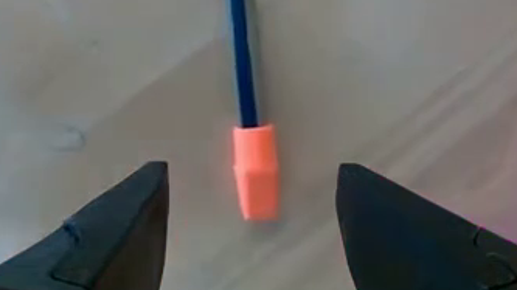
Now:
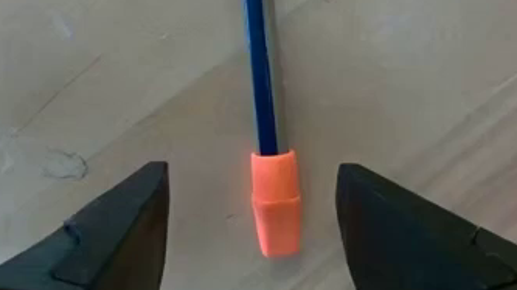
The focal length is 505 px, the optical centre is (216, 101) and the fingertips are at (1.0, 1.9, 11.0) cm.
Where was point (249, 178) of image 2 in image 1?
[232, 149]
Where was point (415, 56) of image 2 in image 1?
[382, 40]
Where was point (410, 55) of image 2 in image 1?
[378, 39]
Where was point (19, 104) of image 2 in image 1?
[22, 84]
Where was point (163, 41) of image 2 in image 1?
[154, 25]
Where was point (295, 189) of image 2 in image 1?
[275, 159]
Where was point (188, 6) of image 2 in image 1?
out of view
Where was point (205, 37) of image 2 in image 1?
[192, 21]
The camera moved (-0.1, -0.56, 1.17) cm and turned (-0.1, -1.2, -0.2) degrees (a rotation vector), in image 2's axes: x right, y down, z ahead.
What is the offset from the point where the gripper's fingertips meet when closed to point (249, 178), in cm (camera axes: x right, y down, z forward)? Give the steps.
Same point in image 1: (232, 149)
Lens distortion: small
Corrected for the turn = (232, 149) rotated by (0.1, 1.2, 0.2) degrees = (242, 148)
Shift in y = 148 − 178 = -30 px
Pixels from centre = 148 − 101 = 47 px
Depth = (focal length × move down − pixels from centre × move ahead) / shift = (505 × (-0.56) − 47 × 1.17) / (-30) = (-282.8 − 54.99) / (-30) = -337.79 / (-30) = 11.3 cm
Right of the camera = (x − centre x) × depth / focal length = (249 − 216) × 11.3 / 505 = 0.7 cm
Down from the camera = (y − centre y) × depth / focal length = (178 − 101) × 11.3 / 505 = 1.7 cm
Offset = (right, down, depth) − fingertips = (0.7, 1.7, 11.3) − (1.0, 1.9, 11.0) = (-0.3, -0.2, 0.3) cm
Between the fingers? yes
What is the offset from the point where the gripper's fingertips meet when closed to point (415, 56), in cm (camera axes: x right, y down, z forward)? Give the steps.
Same point in image 1: (382, 40)
Lens distortion: small
Corrected for the turn = (382, 40) rotated by (0.1, 1.2, 0.2) degrees = (394, 39)
Shift in x = 394 − 415 = -21 px
Pixels from centre = 394 − 216 = 178 px
Depth = (focal length × move right − pixels from centre × move ahead) / shift = (505 × (-0.1) − 178 × 1.17) / (-21) = (-50.5 − 208.26) / (-21) = -258.76 / (-21) = 12.3 cm
Right of the camera = (x − centre x) × depth / focal length = (415 − 216) × 12.3 / 505 = 4.8 cm
Down from the camera = (y − centre y) × depth / focal length = (56 − 101) × 12.3 / 505 = -1.1 cm
Offset = (right, down, depth) − fingertips = (4.8, -1.1, 12.3) − (1.0, 1.9, 11.0) = (3.8, -3.0, 1.3) cm
Between the fingers? no
